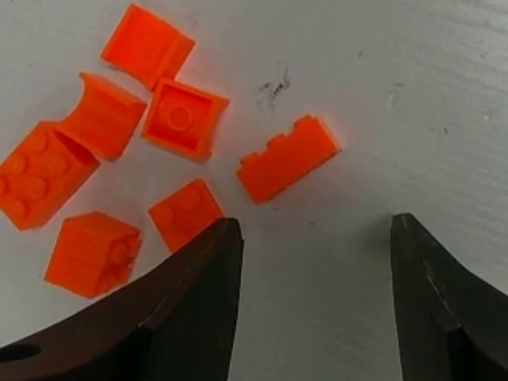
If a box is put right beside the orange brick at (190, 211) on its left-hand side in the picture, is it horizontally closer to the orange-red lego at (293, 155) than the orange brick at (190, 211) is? no
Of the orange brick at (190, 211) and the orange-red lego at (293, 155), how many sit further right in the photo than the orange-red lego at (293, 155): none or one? none
